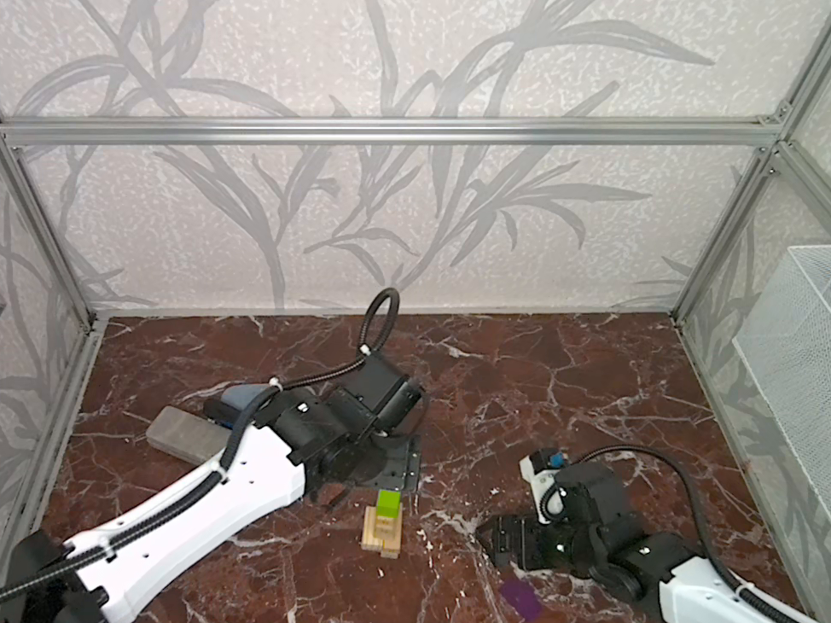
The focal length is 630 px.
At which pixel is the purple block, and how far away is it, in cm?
(519, 593), 88.6 cm
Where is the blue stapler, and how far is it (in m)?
(222, 412), 1.046 m
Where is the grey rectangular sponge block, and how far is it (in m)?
(187, 435), 1.023 m
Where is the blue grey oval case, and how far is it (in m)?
(240, 396), 1.075 m
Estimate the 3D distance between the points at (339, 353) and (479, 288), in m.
0.311
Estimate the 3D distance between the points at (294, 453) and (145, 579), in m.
0.144
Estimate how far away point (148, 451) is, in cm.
103.8
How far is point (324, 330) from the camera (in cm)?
121.8
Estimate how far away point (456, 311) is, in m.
1.260
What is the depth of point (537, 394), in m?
1.122
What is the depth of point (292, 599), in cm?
88.2
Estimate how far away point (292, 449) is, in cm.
51.5
